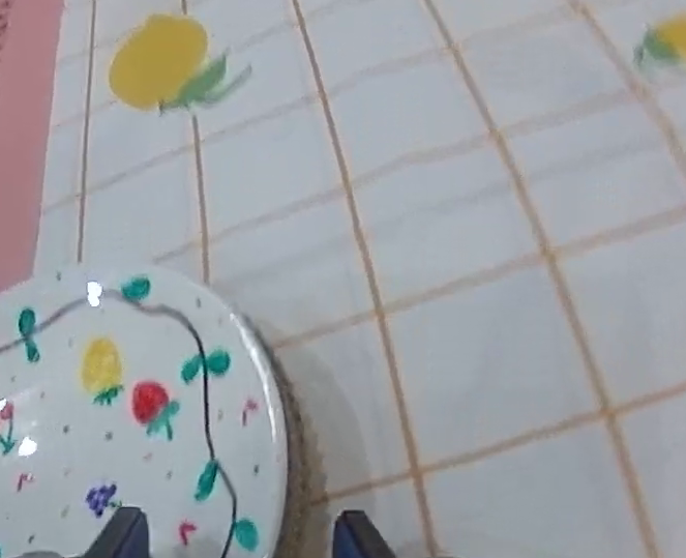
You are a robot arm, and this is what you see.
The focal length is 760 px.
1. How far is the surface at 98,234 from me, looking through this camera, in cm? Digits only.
26.6
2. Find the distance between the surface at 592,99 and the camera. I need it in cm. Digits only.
23.0
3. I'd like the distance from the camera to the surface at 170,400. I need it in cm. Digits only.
19.0
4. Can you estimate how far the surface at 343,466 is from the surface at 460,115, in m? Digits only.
0.118
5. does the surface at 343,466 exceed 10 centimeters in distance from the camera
Yes
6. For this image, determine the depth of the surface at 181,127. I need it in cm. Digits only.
28.4
